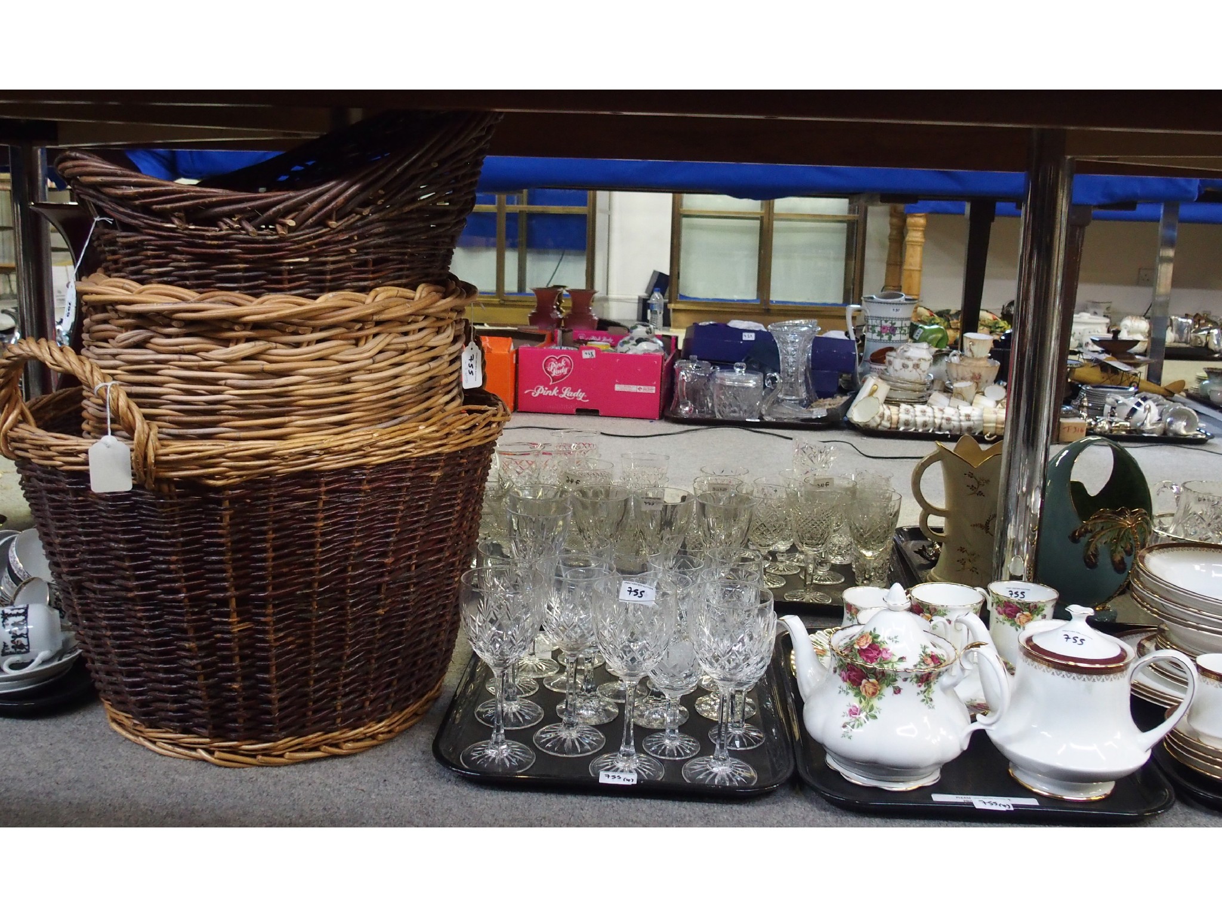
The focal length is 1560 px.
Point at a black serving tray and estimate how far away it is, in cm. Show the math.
Location: (971, 781)
Opposite edges: (795, 752), (1165, 811)
Span in pixels = sqrt((1165 - 795)**2 + (811 - 752)**2) = 375 px
Physical span ~ 36.2 cm
Depth = focal length * physical span / span in pixels = 1560 * 36.2 / 375 = 150.6 cm
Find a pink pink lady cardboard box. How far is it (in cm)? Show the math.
Location: (593, 382)
Opposite edges: (518, 378), (669, 385)
Span in pixels = sqrt((669 - 518)**2 + (385 - 378)**2) = 151 px
Physical span ~ 39.8 cm
Depth = focal length * physical span / span in pixels = 1560 * 39.8 / 151 = 411.2 cm
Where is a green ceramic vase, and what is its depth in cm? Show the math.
Location: (1091, 527)
Opposite edges: (1077, 604), (1108, 439)
Span in pixels = sqrt((1108 - 1077)**2 + (604 - 439)**2) = 168 px
Physical span ~ 20.7 cm
Depth = focal length * physical span / span in pixels = 1560 * 20.7 / 168 = 192.2 cm
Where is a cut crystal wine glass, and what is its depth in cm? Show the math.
Location: (500, 648)
Opposite edges: (497, 773), (502, 570)
Span in pixels = sqrt((502 - 497)**2 + (773 - 570)**2) = 203 px
Physical span ~ 20.5 cm
Depth = focal length * physical span / span in pixels = 1560 * 20.5 / 203 = 157.5 cm
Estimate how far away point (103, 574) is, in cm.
149.5
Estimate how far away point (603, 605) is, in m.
1.59
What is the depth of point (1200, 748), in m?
1.53
